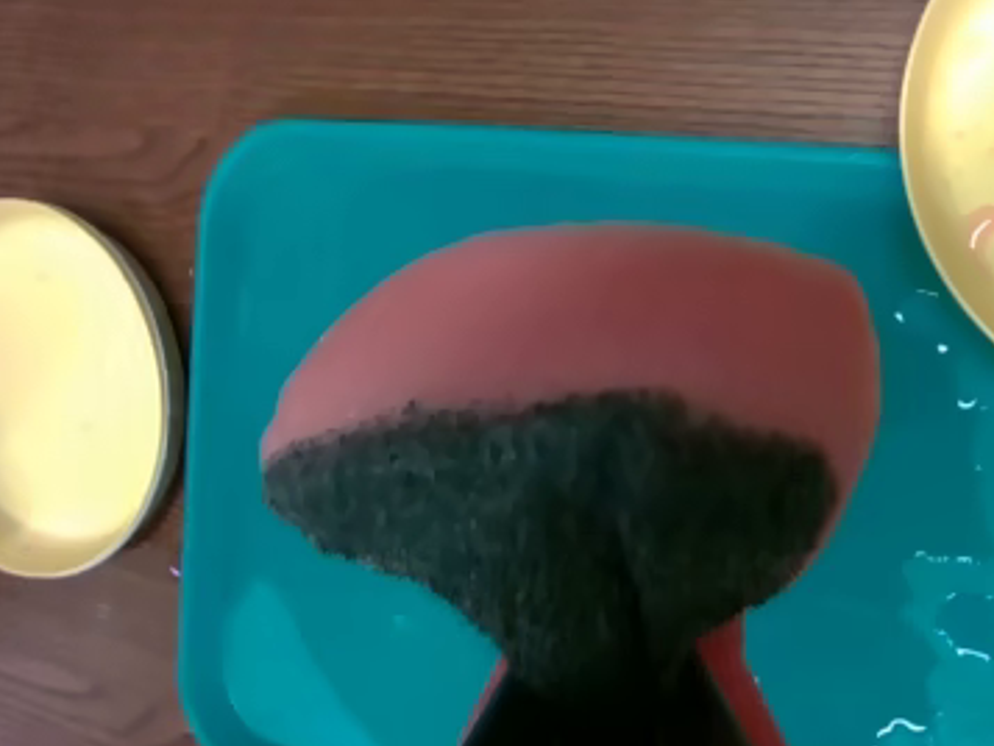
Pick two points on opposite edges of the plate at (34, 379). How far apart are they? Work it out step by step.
Physical size ≈ 18.3 cm
Edges: (34, 204), (34, 574)
Size in the image = 574 - 204 = 370 px
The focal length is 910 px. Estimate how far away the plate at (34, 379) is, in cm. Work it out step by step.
Depth = focal length · physical size / size in the image = 910 · 18.3 / 370 = 45.0 cm
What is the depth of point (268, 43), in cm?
40.4
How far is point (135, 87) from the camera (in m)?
0.433
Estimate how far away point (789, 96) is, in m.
0.324
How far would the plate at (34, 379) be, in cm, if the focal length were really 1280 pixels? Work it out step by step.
Depth = focal length · physical size / size in the image = 1280 · 18.3 / 370 = 63.3 cm
